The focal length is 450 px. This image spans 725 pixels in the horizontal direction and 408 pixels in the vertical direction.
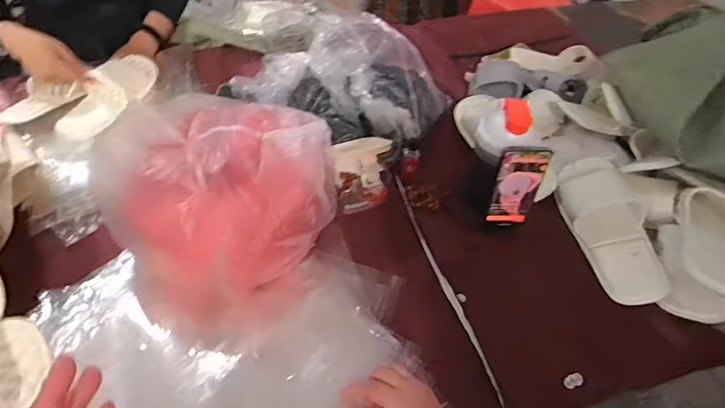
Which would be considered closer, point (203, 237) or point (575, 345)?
point (203, 237)

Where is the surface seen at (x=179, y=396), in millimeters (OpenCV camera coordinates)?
(-222, 233, 541)

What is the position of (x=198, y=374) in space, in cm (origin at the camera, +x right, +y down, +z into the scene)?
(-19.8, 20.6, 54.2)

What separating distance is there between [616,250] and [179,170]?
688 millimetres

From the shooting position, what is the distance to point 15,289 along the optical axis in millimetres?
656

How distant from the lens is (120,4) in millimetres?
1070

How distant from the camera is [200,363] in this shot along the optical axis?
0.55 m

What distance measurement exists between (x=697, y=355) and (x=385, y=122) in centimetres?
60.8

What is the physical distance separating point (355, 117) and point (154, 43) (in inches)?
23.41

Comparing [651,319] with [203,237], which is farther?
[651,319]

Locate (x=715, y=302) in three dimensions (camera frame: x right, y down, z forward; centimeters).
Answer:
(53.3, 14.8, 67.5)

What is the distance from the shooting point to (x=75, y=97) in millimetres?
903

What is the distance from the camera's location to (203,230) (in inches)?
22.23

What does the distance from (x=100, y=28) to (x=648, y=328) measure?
1257mm

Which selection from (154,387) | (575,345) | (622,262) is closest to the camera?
(154,387)

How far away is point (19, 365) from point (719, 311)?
0.90 m

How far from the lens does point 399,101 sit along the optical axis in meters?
0.83

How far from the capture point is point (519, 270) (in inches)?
28.52

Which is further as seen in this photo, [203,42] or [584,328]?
[203,42]

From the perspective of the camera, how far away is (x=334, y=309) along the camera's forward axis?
614mm

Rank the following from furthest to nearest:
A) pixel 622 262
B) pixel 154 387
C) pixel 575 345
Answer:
pixel 622 262
pixel 575 345
pixel 154 387

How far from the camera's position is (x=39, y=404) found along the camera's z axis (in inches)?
10.38

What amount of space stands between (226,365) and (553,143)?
729mm
